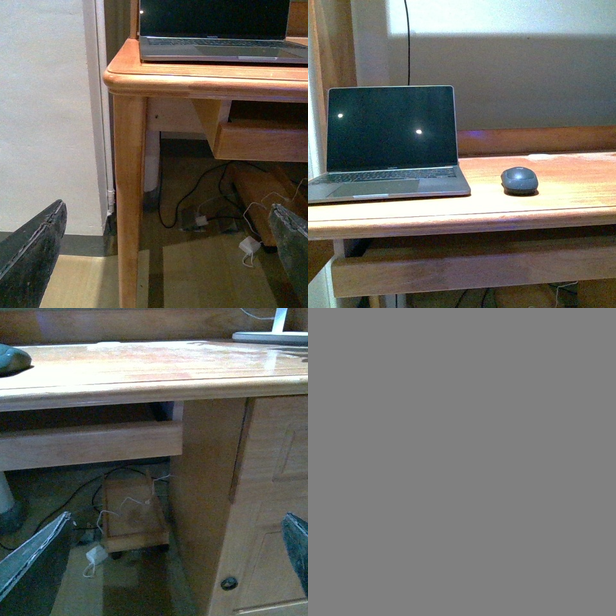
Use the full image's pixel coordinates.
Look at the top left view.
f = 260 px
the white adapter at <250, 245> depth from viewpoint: 1.014 meters
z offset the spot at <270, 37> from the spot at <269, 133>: 0.207 meters
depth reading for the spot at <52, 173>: 0.730 meters
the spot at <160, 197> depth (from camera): 1.243 meters
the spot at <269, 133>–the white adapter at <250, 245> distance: 0.823 meters
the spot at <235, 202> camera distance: 1.239 meters
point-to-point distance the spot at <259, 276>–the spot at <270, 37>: 0.779 meters
